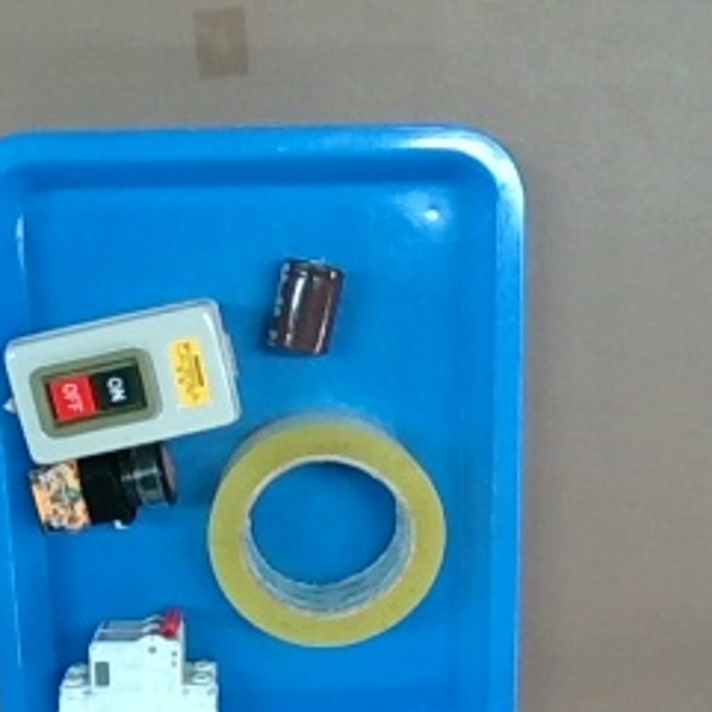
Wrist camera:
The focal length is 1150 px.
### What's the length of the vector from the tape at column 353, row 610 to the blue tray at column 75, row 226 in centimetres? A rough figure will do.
They're about 23 centimeters apart.

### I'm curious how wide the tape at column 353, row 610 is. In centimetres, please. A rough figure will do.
About 11 centimeters.

